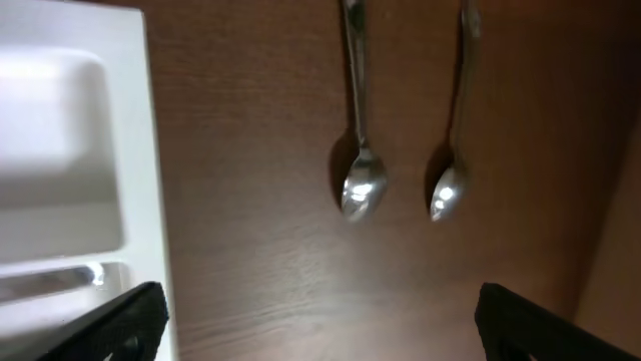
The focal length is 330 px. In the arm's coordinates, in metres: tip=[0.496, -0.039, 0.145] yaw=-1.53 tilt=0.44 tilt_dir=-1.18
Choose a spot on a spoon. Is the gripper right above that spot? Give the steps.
Spoon: at (366, 181)
Where the gripper would land: (232, 173)
Error right in the image ≈ 0.104 m
Error up in the image ≈ -0.013 m
Image right, in the arm's axes = (cos(yaw), sin(yaw)) = (cos(-1.53), sin(-1.53)) = (0.041, -0.999)
Image up, in the arm's axes = (-sin(yaw), cos(yaw)) = (0.999, 0.041)
Move = error right * image right + error up * image up = 0.104 * (0.041, -0.999) + (-0.013) * (0.999, 0.041) = (-0.009, -0.104) m
New position = tip + move = (0.496, -0.039) + (-0.009, -0.104) = (0.487, -0.143) m
Length of the move = sqrt((-0.009)^2 + (-0.104)^2) = 0.104 m
Lined up (within 0.02 m)? 0.104 >= 0.02, so no
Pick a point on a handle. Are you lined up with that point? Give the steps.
Handle: at (357, 18)
Where the gripper would land: (232, 173)
Error right in the image ≈ 0.092 m
Error up in the image ≈ 0.106 m
Image right, in the arm's axes = (cos(yaw), sin(yaw)) = (cos(-1.53), sin(-1.53)) = (0.041, -0.999)
Image up, in the arm's axes = (-sin(yaw), cos(yaw)) = (0.999, 0.041)
Move = error right * image right + error up * image up = 0.092 * (0.041, -0.999) + 0.106 * (0.999, 0.041) = (0.110, -0.088) m
New position = tip + move = (0.496, -0.039) + (0.110, -0.088) = (0.606, -0.127) m
Length of the move = sqrt(0.110^2 + (-0.088)^2) = 0.141 m
Lined up (within 0.02 m)? 0.141 >= 0.02, so no
